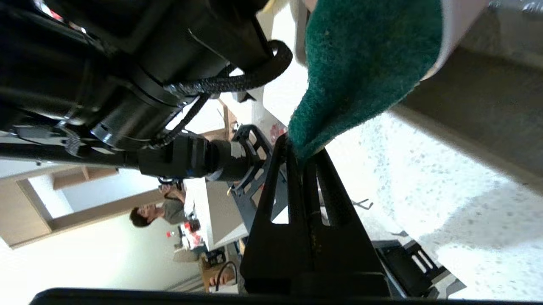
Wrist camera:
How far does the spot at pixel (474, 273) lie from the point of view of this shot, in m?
I'd say 0.202 meters.
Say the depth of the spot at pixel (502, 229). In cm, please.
I'd say 17.7 centimeters.
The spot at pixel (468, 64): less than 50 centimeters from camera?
yep
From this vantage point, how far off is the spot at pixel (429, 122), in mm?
I'd say 217 millimeters.
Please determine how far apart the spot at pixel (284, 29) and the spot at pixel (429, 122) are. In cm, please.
About 22.3 centimeters, straight-line.
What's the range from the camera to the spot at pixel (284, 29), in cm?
Its depth is about 35.5 centimeters.
